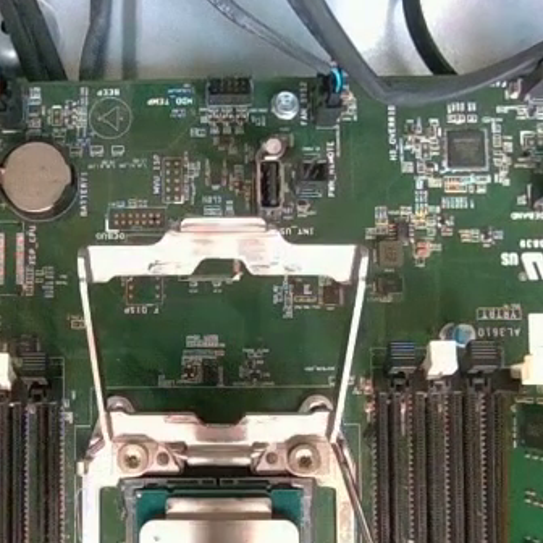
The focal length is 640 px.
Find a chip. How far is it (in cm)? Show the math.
Position in the image: (464, 143)
Opposite edges: (466, 128), (466, 170)
Apparent size = 170 - 128 = 42 px
True size ≈ 1.2 cm
Distance from the camera = focal length * true size / apparent size = 640 * 1.2 / 42 = 18.3 cm
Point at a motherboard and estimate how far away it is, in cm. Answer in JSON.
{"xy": [450, 296], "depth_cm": 18.0}
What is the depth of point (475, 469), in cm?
17.3
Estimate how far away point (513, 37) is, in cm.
19.6
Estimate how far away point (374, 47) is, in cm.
19.6
